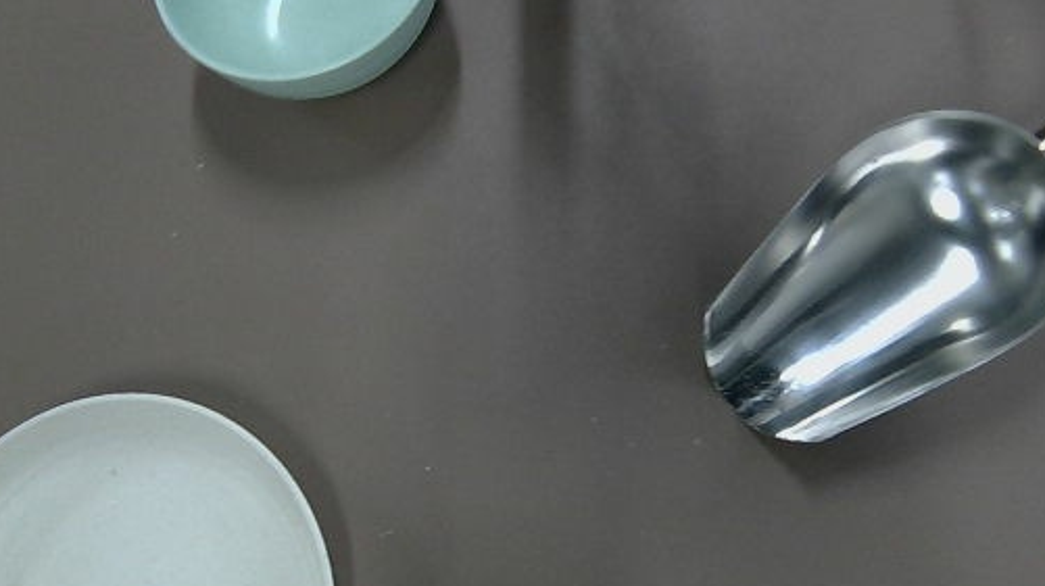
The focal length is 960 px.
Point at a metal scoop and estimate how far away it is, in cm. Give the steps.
Position in the image: (933, 247)
Opposite edges: (891, 125), (1003, 349)
Span in the image = √((1003 − 891)² + (349 − 125)²) = 250 px
Real span ≈ 9.6 cm
Depth = focal length × real span ÷ span in the image = 960 × 9.6 ÷ 250 = 36.9 cm
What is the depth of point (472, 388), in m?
0.422
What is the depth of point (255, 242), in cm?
45.7
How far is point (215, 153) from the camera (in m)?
0.473
